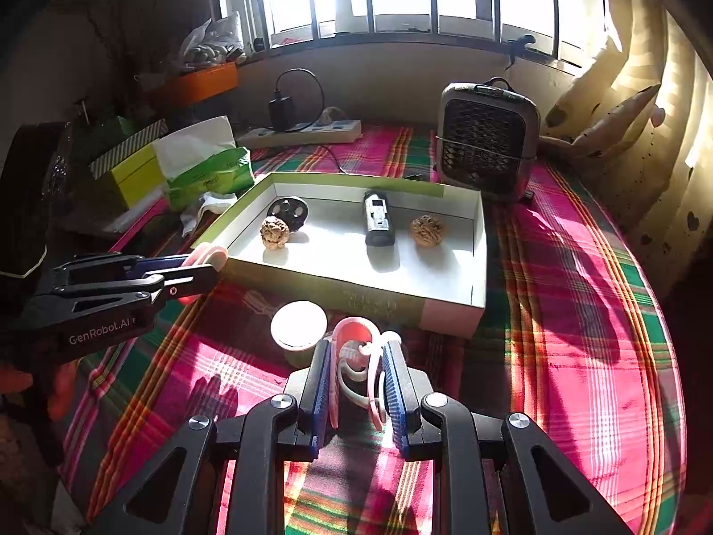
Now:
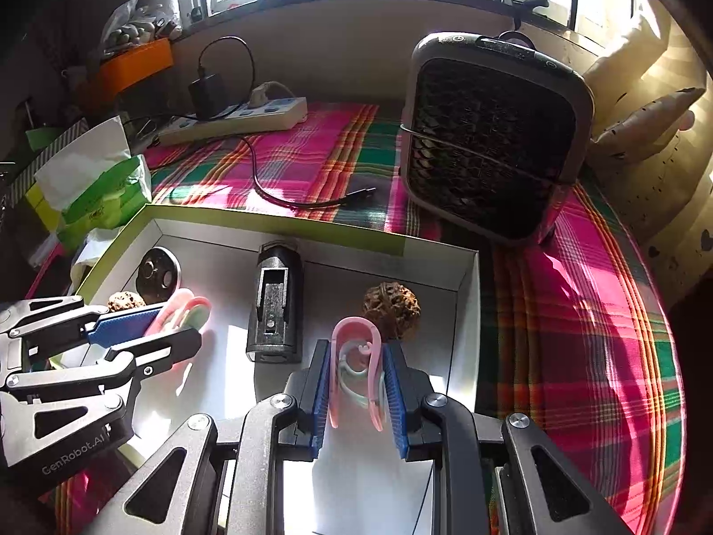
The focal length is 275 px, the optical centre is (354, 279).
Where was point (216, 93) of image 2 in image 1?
[290, 112]
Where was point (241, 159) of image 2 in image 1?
[323, 158]
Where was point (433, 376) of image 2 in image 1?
[464, 251]
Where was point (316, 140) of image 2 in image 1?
[375, 149]
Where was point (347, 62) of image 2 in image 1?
[387, 94]
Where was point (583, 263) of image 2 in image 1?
[556, 216]
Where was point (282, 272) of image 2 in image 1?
[381, 201]
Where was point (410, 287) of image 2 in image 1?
[447, 216]
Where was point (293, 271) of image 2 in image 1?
[386, 202]
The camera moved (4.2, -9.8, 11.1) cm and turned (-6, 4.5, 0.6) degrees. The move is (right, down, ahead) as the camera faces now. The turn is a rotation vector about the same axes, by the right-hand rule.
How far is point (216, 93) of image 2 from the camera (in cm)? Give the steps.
Match in image 1: (290, 112)
Lens distortion: too large to triangulate
Depth by eye: about 30.5 cm
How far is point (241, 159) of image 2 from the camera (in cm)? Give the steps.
Match in image 1: (323, 158)
Lens distortion: too large to triangulate
Depth by eye: about 26.5 cm
